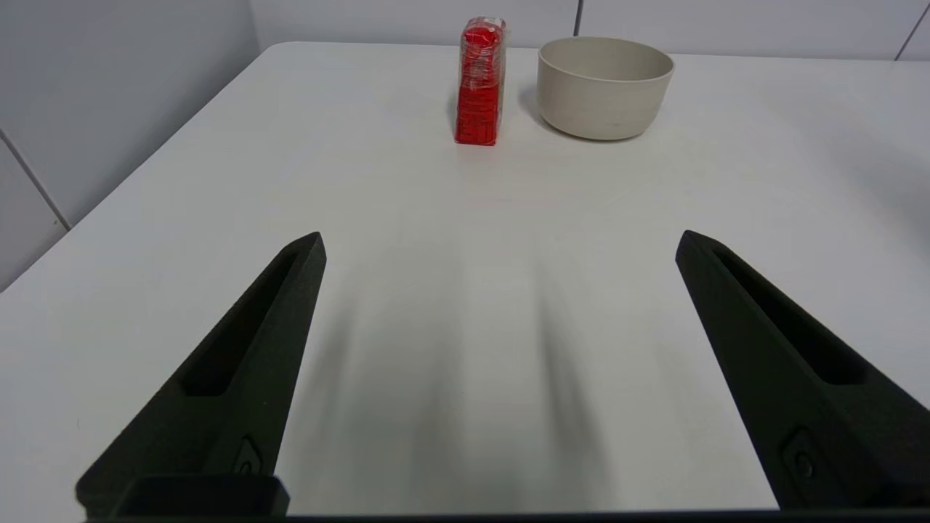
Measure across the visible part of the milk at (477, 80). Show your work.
Real size ≈ 3.3 cm
Edge pixels: (458, 79), (502, 82)
Size in pixels = sqrt((502 - 458)^2 + (82 - 79)^2) = 44 px
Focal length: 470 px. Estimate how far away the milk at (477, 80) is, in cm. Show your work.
Depth = focal length * real size / size in pixels = 470 * 3.3 / 44 = 35.2 cm
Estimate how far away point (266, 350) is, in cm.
8.4
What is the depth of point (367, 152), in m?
0.375
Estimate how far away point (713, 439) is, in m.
0.196
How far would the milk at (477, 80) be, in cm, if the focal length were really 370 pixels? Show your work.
Depth = focal length * real size / size in pixels = 370 * 3.3 / 44 = 27.8 cm
